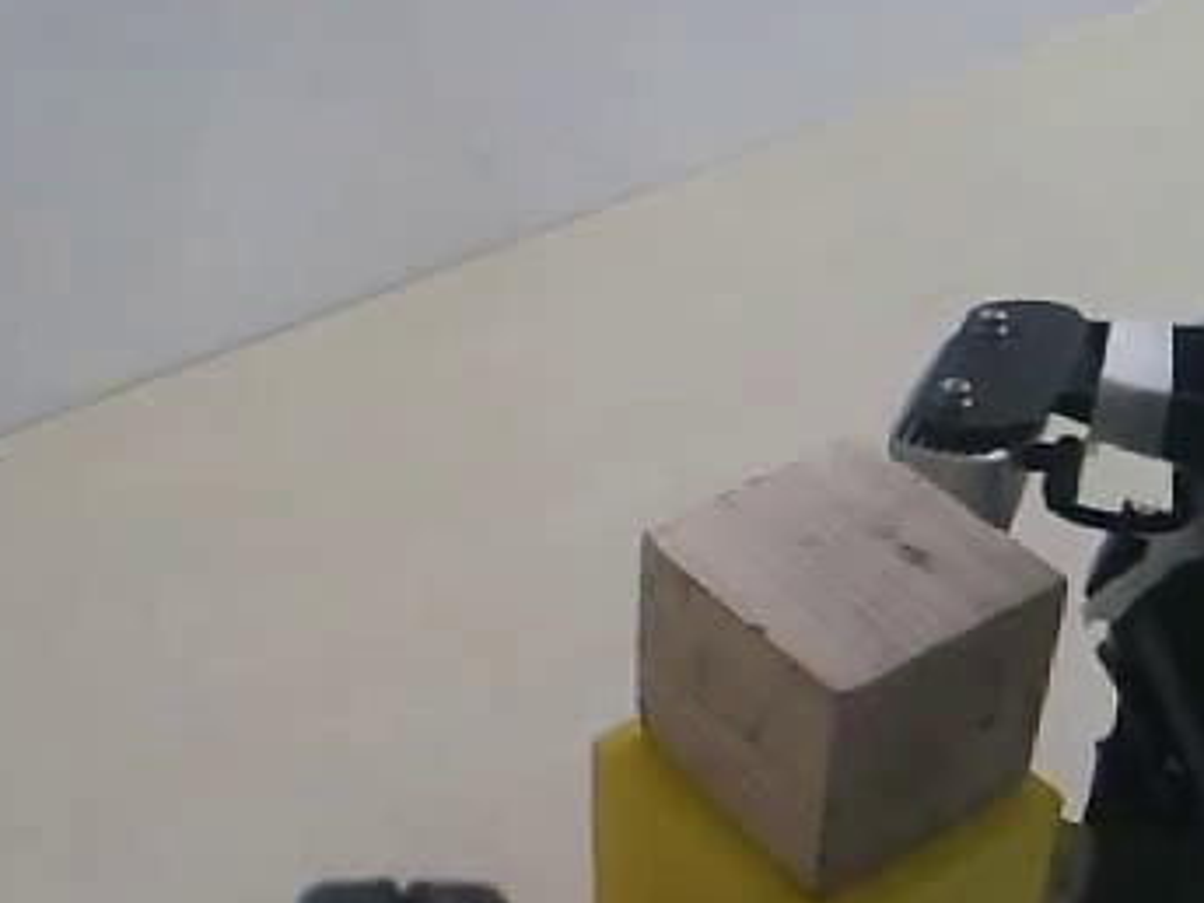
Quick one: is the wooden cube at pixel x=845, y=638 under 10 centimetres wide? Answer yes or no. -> yes
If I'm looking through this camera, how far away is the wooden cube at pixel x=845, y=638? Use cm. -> 27.4
